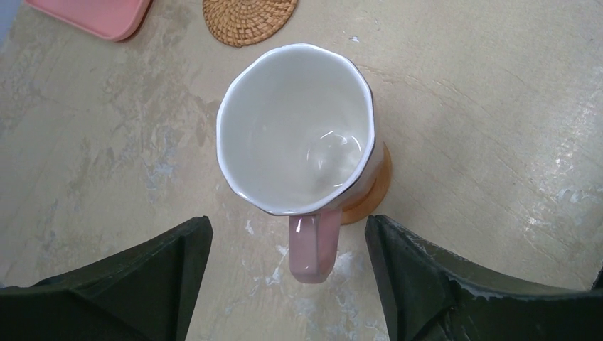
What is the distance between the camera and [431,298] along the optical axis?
81 millimetres

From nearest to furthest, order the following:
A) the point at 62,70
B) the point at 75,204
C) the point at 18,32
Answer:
the point at 75,204 < the point at 62,70 < the point at 18,32

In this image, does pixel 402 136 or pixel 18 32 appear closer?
pixel 402 136

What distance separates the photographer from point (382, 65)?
25.7cm

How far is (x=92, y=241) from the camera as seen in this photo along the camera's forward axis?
0.332m

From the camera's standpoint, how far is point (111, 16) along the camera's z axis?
14.07 inches

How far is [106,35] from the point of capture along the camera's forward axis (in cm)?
35.5

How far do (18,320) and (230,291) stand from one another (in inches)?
9.38

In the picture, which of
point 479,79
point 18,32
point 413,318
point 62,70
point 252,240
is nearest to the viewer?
point 413,318

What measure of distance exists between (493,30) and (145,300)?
0.928 ft

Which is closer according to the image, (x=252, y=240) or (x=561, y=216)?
(x=561, y=216)

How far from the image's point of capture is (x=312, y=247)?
0.150 metres

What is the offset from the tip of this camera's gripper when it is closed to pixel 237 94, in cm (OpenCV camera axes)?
(-2.8, -6.6, 1.2)

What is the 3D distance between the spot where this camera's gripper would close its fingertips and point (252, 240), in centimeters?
13.7

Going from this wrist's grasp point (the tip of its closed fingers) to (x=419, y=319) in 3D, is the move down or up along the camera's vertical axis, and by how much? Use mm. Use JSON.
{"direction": "down", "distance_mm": 18}

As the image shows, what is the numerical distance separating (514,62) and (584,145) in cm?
7.6

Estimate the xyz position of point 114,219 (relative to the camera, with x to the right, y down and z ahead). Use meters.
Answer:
(-0.206, 0.049, 0.326)

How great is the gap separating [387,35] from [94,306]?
26.8 centimetres

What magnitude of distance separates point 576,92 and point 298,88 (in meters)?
0.199

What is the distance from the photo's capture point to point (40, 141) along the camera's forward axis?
0.375 m

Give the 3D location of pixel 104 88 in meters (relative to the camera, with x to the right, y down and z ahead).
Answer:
(-0.235, -0.099, 0.353)

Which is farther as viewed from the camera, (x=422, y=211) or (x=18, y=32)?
(x=18, y=32)

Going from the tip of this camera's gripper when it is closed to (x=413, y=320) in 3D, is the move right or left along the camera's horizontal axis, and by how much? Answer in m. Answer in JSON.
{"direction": "right", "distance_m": 0.041}

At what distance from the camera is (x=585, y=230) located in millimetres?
203

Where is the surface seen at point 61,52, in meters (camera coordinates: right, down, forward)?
(-0.310, -0.154, 0.383)

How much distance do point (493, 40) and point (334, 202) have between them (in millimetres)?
195

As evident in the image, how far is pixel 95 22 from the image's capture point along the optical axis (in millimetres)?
365
